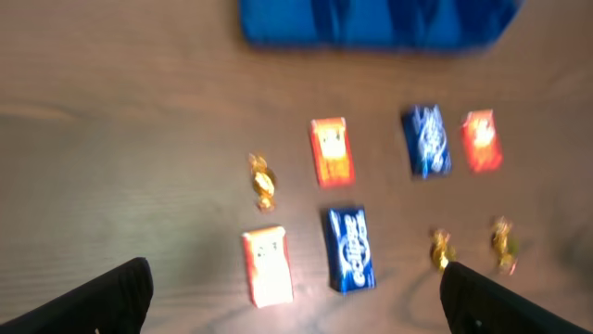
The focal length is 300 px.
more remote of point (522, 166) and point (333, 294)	point (522, 166)
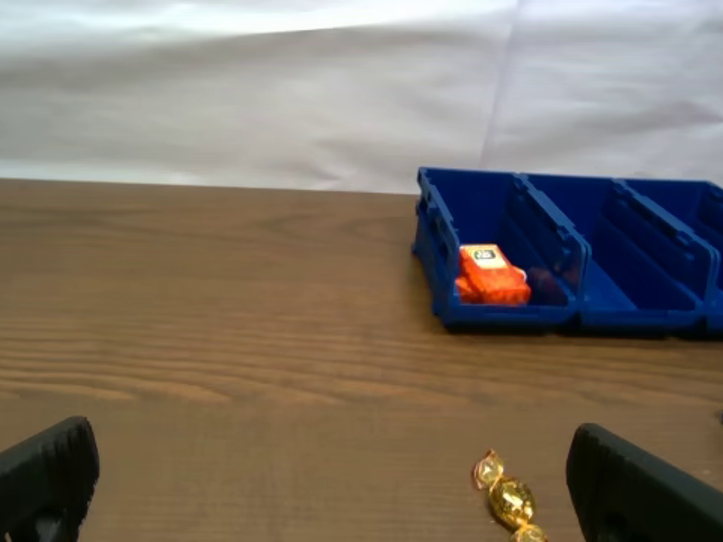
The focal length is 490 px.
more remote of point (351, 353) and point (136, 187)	point (136, 187)
